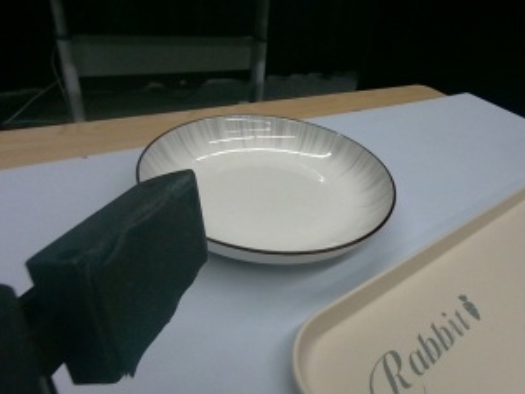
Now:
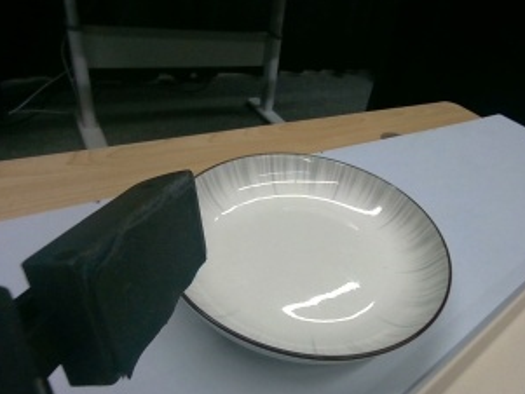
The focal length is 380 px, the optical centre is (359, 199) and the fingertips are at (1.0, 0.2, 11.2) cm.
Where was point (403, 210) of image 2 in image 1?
[360, 158]
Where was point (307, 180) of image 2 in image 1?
[274, 135]
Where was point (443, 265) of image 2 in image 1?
[388, 197]
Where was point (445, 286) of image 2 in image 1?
[388, 210]
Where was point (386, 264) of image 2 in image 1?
[343, 203]
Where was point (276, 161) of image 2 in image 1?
[245, 120]
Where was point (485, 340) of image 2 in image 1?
[425, 257]
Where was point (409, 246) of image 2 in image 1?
[363, 188]
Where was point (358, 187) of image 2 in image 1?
[320, 142]
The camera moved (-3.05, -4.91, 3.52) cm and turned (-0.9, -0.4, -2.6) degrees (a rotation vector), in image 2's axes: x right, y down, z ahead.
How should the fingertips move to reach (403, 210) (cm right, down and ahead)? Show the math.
In image 1: (360, 158)
Lens distortion: small
Corrected for the turn = (360, 158) rotated by (0.9, 0.4, 2.6) degrees = (365, 152)
Parallax in y = 152 − 210 = -58 px
Pixels from centre = 152 − 199 = -47 px
Depth = (focal length × move down − pixels from centre × move ahead) ÷ parallax = (380 × (-4.91) − (-47) × 3.52) ÷ (-58) = (-1865.8 − (-165.44)) ÷ (-58) = -1700.36 ÷ (-58) = 29.3 cm
Right of the camera = (x − centre x) × depth ÷ focal length = (403 − 359) × 29.3 ÷ 380 = 3.4 cm
Down from the camera = (y − centre y) × depth ÷ focal length = (210 − 199) × 29.3 ÷ 380 = 0.8 cm
From the fingertips = (right, down, depth) − fingertips = (3.4, 0.8, 29.3) − (1.0, 0.2, 11.2) = (2.4, 0.6, 18.1) cm
If I closed now, would that point be between the fingertips? no
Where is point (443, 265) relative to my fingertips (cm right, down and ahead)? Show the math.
In image 1: (388, 197)
Lens distortion: small
Corrected for the turn = (388, 197) rotated by (0.9, 0.4, 2.6) degrees = (391, 192)
Parallax in y = 192 − 265 = -73 px
Pixels from centre = 192 − 199 = -7 px
Depth = (focal length × move down − pixels from centre × move ahead) ÷ parallax = (380 × (-4.91) − (-7) × 3.52) ÷ (-73) = (-1865.8 − (-24.64)) ÷ (-73) = -1841.16 ÷ (-73) = 25.2 cm
Right of the camera = (x − centre x) × depth ÷ focal length = (443 − 359) × 25.2 ÷ 380 = 5.6 cm
Down from the camera = (y − centre y) × depth ÷ focal length = (265 − 199) × 25.2 ÷ 380 = 4.4 cm
From the fingertips = (right, down, depth) − fingertips = (5.6, 4.4, 25.2) − (1.0, 0.2, 11.2) = (4.6, 4.2, 14.0) cm
If I closed now, would that point be between the fingertips? no
